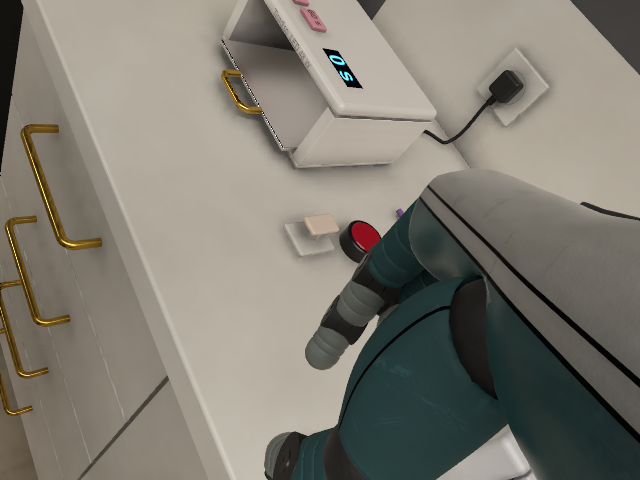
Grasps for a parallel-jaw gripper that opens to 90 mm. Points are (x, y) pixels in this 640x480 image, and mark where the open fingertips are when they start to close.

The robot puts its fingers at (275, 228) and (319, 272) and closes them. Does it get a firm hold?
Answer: No

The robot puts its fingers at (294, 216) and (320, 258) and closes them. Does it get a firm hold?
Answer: Yes

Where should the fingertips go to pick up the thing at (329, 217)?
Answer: [[301, 219], [320, 254]]

